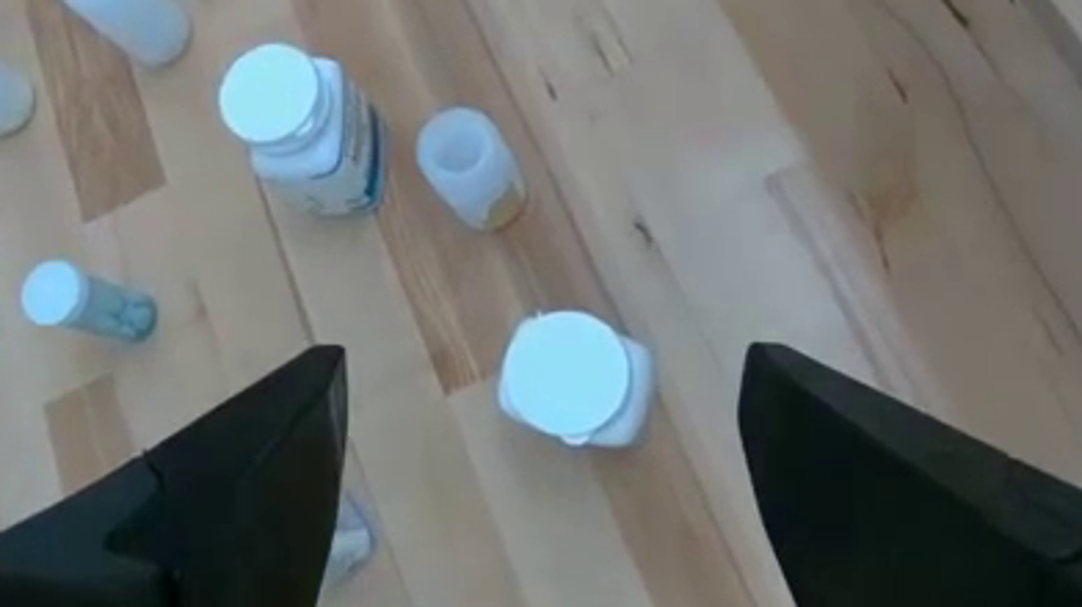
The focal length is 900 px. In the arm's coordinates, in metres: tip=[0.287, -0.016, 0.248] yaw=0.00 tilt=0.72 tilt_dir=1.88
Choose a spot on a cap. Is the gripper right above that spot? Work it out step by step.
Cap: pixel (569, 376)
Where the gripper would land: (664, 484)
Error right in the picture ≈ -0.022 m
Error up in the picture ≈ 0.029 m
Picture right, in the arm's axes = (cos(yaw), sin(yaw)) = (cos(0.00), sin(0.00)) = (1.000, 0.000)
Picture up, in the arm's axes = (-sin(yaw), cos(yaw)) = (0.000, 1.000)
Move = error right × picture right + error up × picture up = -0.022 × (1.000, 0.000) + 0.029 × (0.000, 1.000) = (-0.022, 0.029) m
Goal = tip + move = (0.287, -0.016) + (-0.022, 0.029) = (0.265, 0.013) m
Distance to move = √((-0.022)² + 0.029²) = 0.036 m
Lined up (within 0.02 m)? 0.036 ≥ 0.02, so no
